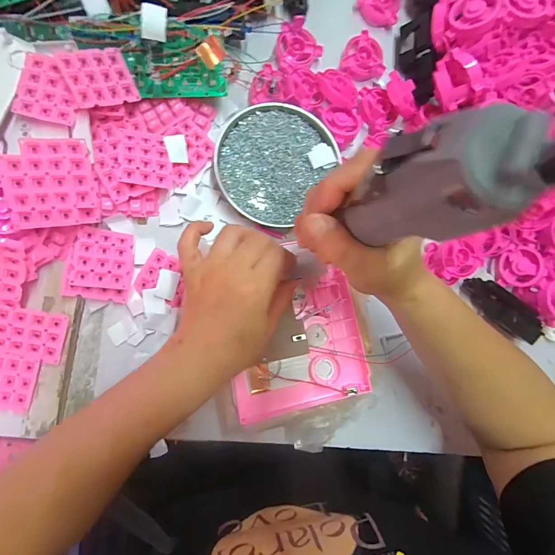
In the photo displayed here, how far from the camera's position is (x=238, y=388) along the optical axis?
1.060ft

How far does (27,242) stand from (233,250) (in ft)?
0.647

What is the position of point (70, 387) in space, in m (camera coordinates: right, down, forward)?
(-0.207, 0.110, 0.331)

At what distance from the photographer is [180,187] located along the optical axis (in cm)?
36.0

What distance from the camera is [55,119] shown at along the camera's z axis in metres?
0.306

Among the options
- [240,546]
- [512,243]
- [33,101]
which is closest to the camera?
[240,546]

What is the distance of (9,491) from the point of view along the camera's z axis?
23.9 cm

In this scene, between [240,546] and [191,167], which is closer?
[240,546]

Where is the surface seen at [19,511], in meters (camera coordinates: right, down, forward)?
(-0.180, 0.163, 0.232)

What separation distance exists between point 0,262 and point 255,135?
26.9 cm

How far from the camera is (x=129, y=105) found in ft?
1.131

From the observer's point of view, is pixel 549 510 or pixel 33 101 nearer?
pixel 549 510

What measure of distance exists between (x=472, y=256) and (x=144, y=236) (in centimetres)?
36.6

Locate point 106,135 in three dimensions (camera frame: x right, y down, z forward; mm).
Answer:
(-177, -147, 343)

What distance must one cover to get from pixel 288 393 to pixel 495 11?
1.470 ft

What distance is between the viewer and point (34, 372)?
312 mm

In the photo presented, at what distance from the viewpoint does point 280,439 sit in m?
0.357

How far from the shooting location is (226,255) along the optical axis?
26.6 centimetres

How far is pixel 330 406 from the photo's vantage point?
1.105 ft

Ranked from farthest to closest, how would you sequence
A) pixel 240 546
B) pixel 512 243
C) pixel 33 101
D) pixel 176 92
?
pixel 512 243 → pixel 176 92 → pixel 33 101 → pixel 240 546

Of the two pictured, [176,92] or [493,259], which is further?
[493,259]

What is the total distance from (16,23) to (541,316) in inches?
24.67

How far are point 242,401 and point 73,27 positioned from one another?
0.397 meters
